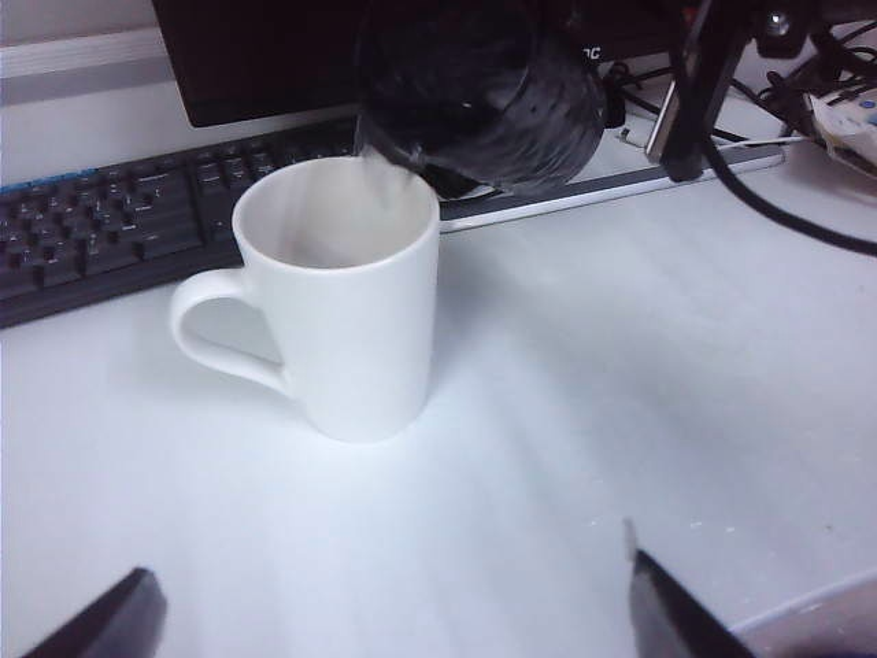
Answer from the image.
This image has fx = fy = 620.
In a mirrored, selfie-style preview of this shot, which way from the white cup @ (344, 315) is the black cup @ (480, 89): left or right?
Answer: Left.
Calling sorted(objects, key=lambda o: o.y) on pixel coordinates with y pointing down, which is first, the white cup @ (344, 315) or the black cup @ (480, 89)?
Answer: The black cup.
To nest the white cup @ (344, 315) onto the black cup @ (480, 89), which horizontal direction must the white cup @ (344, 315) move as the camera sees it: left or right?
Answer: Right.
